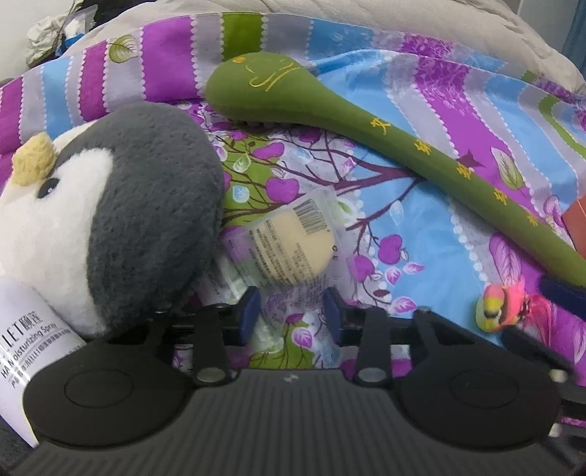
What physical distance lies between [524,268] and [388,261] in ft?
0.437

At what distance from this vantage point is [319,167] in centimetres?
21.7

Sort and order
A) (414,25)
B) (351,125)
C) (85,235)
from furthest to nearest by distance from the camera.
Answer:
(414,25) > (351,125) > (85,235)

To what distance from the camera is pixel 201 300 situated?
153mm

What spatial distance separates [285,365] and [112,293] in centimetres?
10.0

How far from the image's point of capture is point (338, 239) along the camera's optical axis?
183mm

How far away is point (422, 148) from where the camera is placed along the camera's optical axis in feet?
0.644

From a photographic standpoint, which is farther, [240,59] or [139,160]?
[240,59]

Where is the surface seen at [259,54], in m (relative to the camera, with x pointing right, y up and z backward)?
(-0.035, 0.190, -0.252)

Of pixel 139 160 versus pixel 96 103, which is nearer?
pixel 139 160

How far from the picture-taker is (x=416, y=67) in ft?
0.855

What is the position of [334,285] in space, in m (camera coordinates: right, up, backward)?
(0.026, -0.034, -0.166)

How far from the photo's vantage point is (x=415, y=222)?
0.198 metres

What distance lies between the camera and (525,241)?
16.7 cm

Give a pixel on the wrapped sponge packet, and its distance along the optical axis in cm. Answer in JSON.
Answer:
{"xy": [289, 249], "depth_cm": 17.4}

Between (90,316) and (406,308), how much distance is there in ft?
0.590

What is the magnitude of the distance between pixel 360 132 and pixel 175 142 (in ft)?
0.493

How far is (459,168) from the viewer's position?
18.7 centimetres
